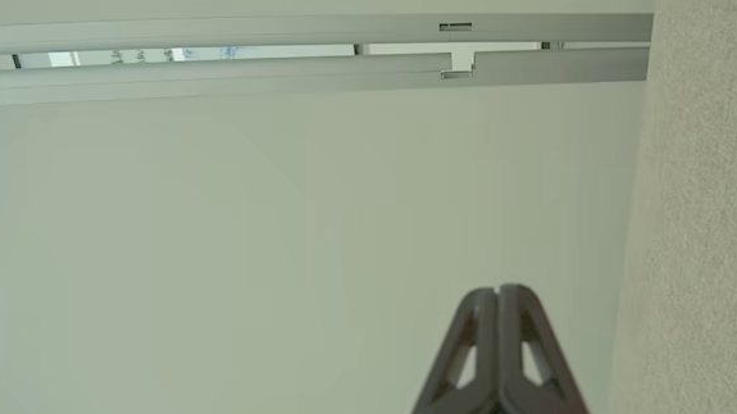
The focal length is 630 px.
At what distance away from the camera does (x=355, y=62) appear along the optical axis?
0.725 m

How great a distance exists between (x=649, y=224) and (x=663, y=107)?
7.4 cm

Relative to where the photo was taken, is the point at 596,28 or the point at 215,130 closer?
the point at 596,28

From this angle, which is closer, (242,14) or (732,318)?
(732,318)

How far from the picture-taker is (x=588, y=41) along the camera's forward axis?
688mm

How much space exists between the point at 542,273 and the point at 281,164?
0.361 metres

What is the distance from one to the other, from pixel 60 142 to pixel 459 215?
474mm

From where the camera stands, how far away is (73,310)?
92.3cm

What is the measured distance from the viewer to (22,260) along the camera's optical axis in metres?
0.891

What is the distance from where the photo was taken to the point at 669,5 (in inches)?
13.62

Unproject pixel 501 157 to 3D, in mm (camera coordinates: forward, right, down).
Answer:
(757, 161, -61)

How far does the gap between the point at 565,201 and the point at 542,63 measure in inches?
6.98

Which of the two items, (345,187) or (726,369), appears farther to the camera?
(345,187)

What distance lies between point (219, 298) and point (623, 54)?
1.967 feet

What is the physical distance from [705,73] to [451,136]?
47.2 cm

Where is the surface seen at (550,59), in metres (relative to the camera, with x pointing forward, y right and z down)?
(0.701, 0.203, -0.166)

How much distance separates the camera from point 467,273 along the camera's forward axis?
83.2cm

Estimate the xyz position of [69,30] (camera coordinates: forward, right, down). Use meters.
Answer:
(0.733, -0.308, -0.184)

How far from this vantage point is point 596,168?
2.456ft

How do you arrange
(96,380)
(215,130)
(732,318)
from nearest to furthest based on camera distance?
(732,318)
(215,130)
(96,380)

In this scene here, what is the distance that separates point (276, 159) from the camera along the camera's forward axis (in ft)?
2.588

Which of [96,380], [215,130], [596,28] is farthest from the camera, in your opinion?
[96,380]

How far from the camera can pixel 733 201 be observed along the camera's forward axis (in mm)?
256
